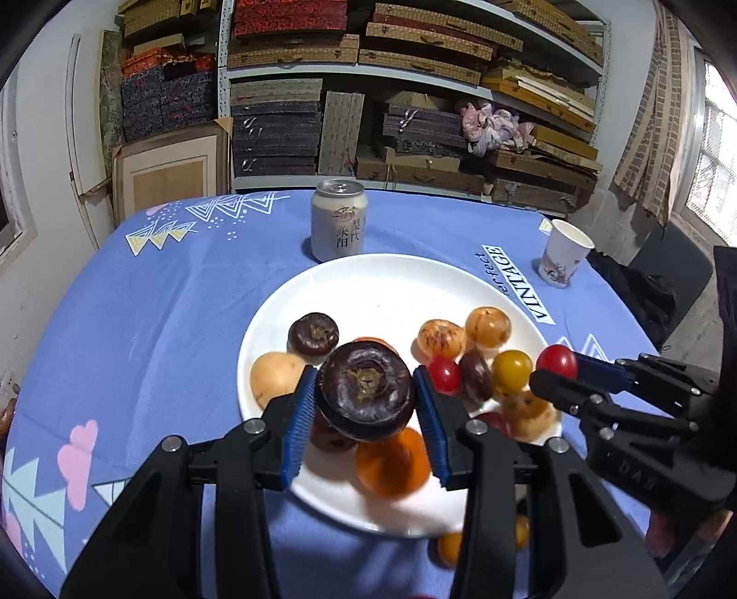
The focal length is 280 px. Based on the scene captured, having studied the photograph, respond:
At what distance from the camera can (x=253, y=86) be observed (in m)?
0.860

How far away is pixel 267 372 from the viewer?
0.169 m

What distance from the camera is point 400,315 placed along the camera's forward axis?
0.274m

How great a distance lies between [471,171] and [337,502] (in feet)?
4.700

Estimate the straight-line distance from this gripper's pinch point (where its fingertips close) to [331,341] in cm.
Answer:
8.8

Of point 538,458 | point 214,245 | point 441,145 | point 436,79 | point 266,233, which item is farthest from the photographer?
point 441,145

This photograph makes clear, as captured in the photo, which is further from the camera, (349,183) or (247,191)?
(247,191)

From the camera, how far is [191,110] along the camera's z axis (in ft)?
2.885

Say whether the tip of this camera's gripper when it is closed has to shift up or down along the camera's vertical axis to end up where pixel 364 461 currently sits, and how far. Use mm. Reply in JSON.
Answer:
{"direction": "down", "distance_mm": 49}

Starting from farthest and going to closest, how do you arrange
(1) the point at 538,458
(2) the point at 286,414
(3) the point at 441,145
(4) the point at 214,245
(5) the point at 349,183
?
1. (3) the point at 441,145
2. (4) the point at 214,245
3. (5) the point at 349,183
4. (2) the point at 286,414
5. (1) the point at 538,458

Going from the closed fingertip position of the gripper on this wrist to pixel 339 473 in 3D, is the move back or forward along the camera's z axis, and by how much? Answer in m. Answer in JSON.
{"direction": "forward", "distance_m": 0.024}

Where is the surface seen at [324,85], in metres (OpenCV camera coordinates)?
(-0.175, -0.945, 0.951)

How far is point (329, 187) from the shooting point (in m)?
0.295

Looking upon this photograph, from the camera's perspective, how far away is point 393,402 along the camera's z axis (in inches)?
4.02

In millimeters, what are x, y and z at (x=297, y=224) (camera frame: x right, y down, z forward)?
(-97, -116, 392)

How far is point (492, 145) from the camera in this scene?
99.9 centimetres

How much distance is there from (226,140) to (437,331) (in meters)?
1.179

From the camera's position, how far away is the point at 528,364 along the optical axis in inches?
7.73

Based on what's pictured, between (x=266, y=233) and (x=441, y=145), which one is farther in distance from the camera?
(x=441, y=145)

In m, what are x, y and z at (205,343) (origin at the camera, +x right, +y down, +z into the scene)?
(-0.146, 0.036, 0.230)

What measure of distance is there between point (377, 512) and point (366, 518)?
12 mm

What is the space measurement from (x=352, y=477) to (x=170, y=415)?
149mm

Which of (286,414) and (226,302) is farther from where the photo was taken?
(226,302)

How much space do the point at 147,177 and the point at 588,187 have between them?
7.357 ft

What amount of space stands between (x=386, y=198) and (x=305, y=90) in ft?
2.820

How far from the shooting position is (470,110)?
1008 mm

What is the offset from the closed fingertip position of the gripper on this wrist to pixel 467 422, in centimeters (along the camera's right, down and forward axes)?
(3.1, 0.1, -5.5)
